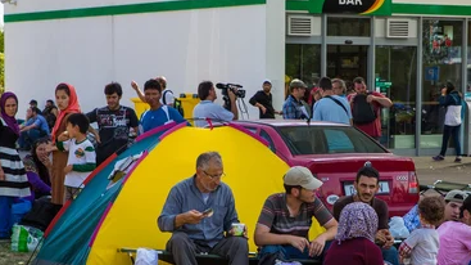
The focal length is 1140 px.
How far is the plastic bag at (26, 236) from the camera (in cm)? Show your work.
Opposite edges: (10, 237), (42, 237)
Real size ≈ 34.4 cm
Size in pixels = 42 - 10 = 32 px
Distance from the camera = focal length × real size / size in pixels = 1140 × 34.4 / 32 = 1225.5 cm
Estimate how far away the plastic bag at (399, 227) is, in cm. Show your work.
Opposite edges: (392, 216), (403, 239)
Real size ≈ 22.5 cm
Size in pixels = √((403 - 392)² + (239 - 216)²) = 25 px
Distance from the camera = focal length × real size / size in pixels = 1140 × 22.5 / 25 = 1026.0 cm
